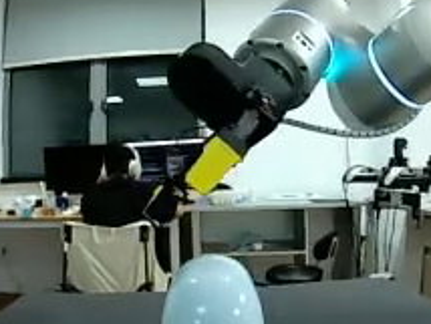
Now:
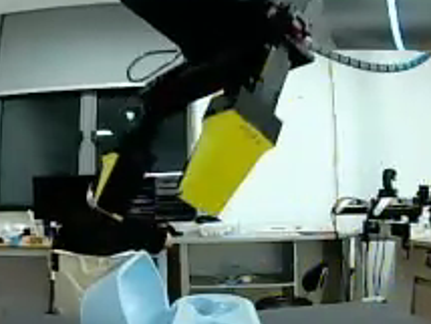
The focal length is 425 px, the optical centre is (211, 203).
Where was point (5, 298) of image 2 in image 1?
[18, 269]
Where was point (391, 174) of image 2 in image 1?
[402, 143]
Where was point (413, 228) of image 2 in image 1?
[424, 198]
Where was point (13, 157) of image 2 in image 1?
[23, 128]
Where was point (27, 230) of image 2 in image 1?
[39, 201]
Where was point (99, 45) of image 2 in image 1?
[108, 14]
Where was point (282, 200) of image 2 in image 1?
[293, 166]
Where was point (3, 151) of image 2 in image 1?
[13, 123]
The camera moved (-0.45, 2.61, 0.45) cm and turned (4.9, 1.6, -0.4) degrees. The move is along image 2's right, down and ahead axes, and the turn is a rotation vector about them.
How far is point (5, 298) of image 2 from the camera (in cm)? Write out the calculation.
Same point in image 1: (18, 269)
Lens distortion: too large to triangulate
Depth: about 265.0 cm
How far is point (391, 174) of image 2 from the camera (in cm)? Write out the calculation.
Same point in image 1: (402, 143)
Lens distortion: too large to triangulate
Depth: about 218.3 cm
